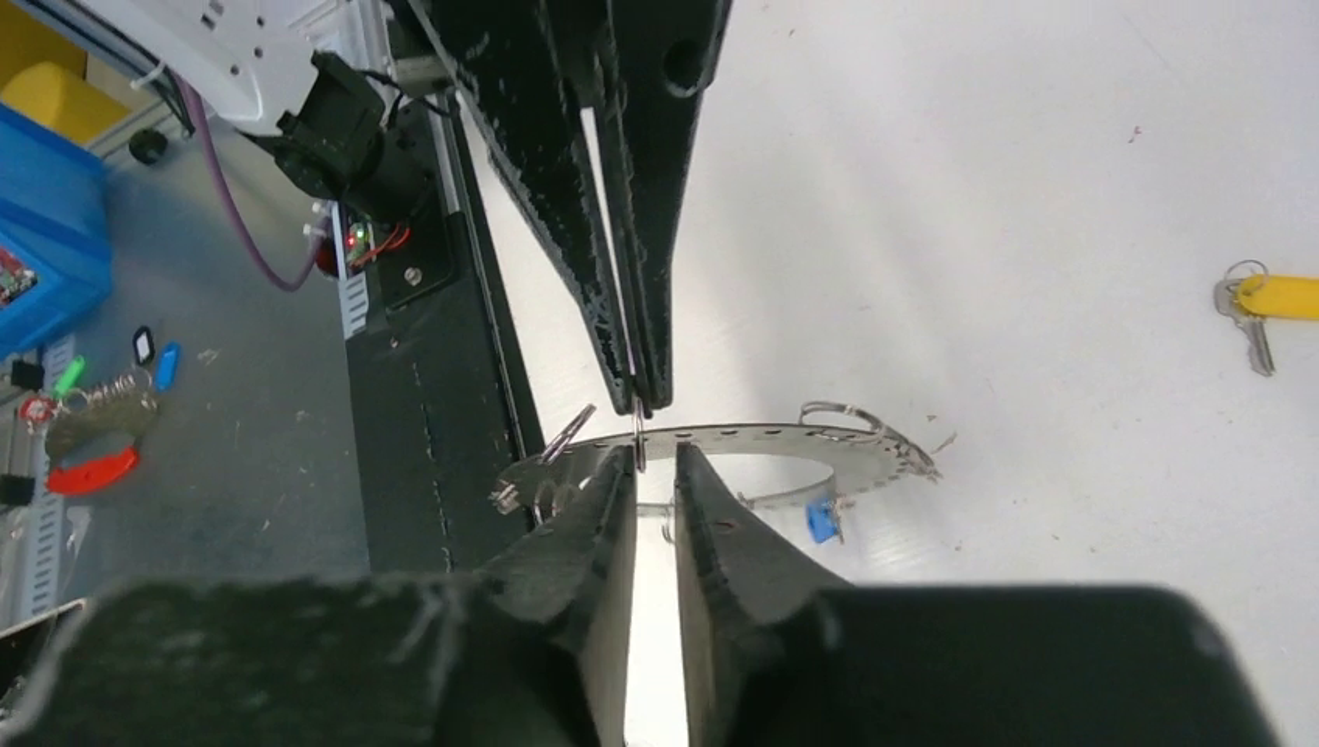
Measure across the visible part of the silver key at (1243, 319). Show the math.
Real size ≈ 5.1 cm
Edges: (1220, 281), (1273, 370)
Size in pixels = √((1273 − 1220)² + (370 − 281)²) = 104 px
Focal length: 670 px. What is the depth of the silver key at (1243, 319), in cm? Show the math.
Distance = focal length × real size / size in pixels = 670 × 5.1 / 104 = 32.9 cm
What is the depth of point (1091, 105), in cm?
40.2
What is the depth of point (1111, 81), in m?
0.402
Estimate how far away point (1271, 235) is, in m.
0.350
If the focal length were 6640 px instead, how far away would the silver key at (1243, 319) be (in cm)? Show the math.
Distance = focal length × real size / size in pixels = 6640 × 5.1 / 104 = 325.6 cm
